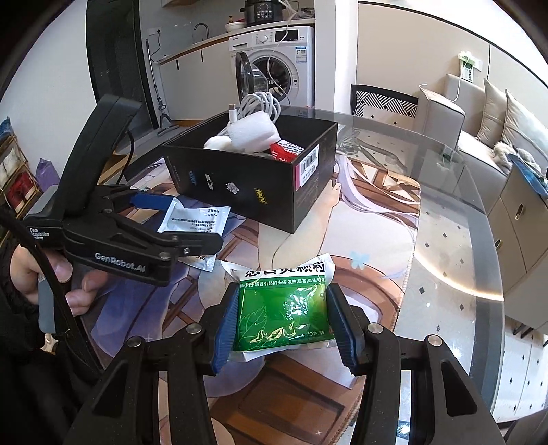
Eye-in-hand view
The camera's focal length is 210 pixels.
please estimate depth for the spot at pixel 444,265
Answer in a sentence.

From the viewpoint of this photo, the spot at pixel 444,265 is 66.1cm away.

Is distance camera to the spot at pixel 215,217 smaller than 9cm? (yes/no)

No

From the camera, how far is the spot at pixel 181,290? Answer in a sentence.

The camera depth at the spot at pixel 181,290 is 16.0cm.

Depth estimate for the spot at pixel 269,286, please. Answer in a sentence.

The spot at pixel 269,286 has a depth from the camera of 11.3cm.

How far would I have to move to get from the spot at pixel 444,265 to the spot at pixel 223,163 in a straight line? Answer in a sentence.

A string stretched from the spot at pixel 444,265 to the spot at pixel 223,163 would measure 86.8cm.

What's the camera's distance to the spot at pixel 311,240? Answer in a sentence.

The camera depth at the spot at pixel 311,240 is 19.0cm.

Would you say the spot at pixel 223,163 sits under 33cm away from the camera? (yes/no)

Yes

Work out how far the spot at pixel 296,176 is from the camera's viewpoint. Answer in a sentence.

The camera is separated from the spot at pixel 296,176 by 15.6cm.

